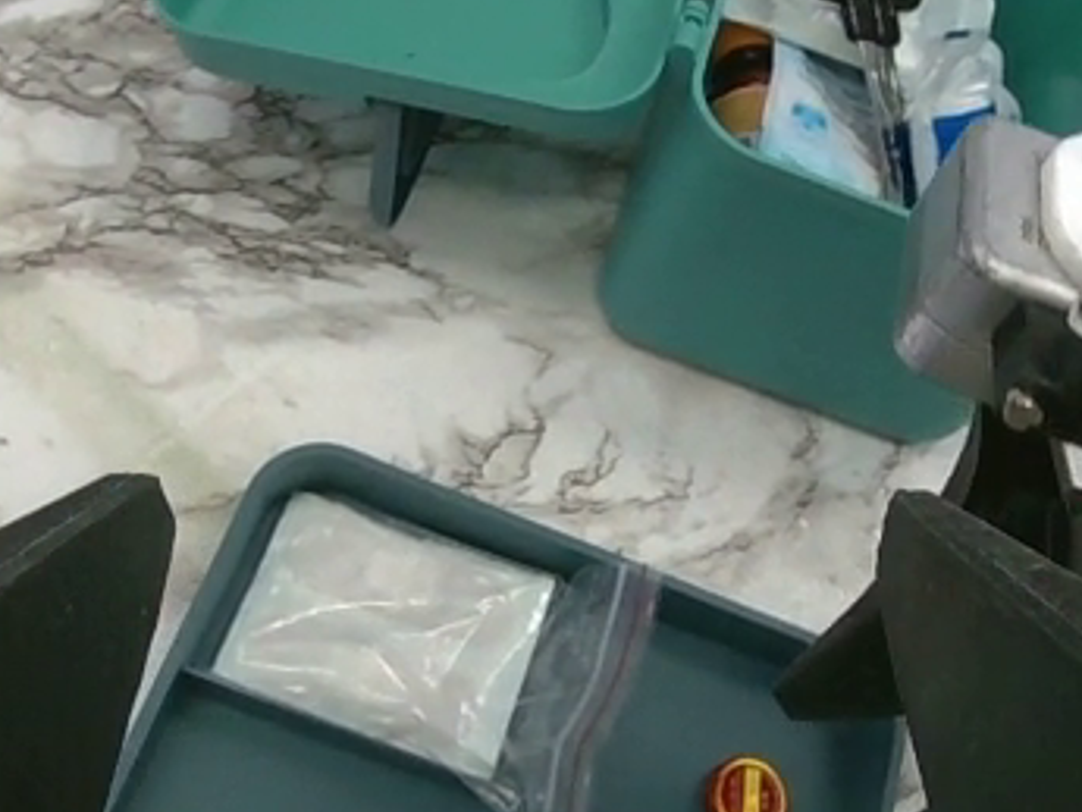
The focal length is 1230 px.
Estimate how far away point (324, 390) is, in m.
0.414
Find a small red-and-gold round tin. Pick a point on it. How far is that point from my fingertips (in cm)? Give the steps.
Where the fingertips would meet: at (510, 521), depth ≈ 14.9 cm
Small red-and-gold round tin: at (747, 797), depth ≈ 38.0 cm
Forward = object depth - fingertip depth = 38.0 - 14.9 = 23.1 cm
Right of the fingertips ≈ 6.3 cm
Down from the fingertips ≈ 11.5 cm
Total distance = √(forward² + right² + down²) = √(23.1² + 6.3² + 11.5²) = 26.6 cm
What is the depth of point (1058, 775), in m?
0.094
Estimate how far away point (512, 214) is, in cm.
46.5
